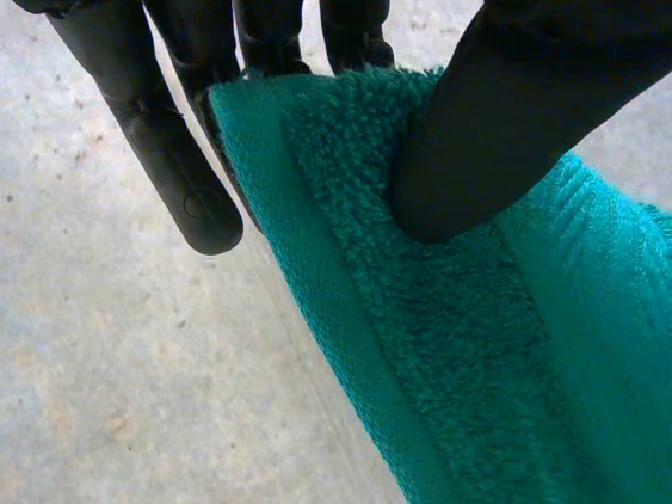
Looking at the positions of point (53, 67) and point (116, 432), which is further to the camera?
point (53, 67)

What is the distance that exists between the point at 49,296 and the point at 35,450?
0.602 feet

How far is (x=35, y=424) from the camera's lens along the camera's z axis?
0.55m

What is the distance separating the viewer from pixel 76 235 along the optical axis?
2.060ft

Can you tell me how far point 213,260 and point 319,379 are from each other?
222 mm

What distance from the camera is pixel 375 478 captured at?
627 mm

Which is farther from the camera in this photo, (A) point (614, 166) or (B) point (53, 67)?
(A) point (614, 166)

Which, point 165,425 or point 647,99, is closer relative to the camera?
point 165,425

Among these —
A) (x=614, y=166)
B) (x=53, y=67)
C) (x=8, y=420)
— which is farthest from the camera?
(x=614, y=166)

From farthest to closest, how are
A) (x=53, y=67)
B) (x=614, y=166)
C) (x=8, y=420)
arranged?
(x=614, y=166) > (x=53, y=67) > (x=8, y=420)

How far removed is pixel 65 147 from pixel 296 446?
1.721ft

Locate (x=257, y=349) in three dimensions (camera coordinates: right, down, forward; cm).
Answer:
(-10.7, 13.3, 64.1)

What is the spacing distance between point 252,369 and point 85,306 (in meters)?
0.23

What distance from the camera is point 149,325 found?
2.025 feet

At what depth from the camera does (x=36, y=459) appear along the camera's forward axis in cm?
54.4

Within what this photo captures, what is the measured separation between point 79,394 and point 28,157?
33.4cm

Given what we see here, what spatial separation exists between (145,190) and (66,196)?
0.336ft

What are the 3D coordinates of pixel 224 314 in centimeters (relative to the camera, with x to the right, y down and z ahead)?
(-15.2, 8.6, 64.5)

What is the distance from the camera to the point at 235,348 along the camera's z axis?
2.084 feet

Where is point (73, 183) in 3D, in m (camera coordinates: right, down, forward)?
(-0.366, -0.096, 0.648)

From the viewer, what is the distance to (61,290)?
1.981 feet

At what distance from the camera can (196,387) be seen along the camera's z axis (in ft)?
2.00

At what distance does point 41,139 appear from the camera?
654 mm
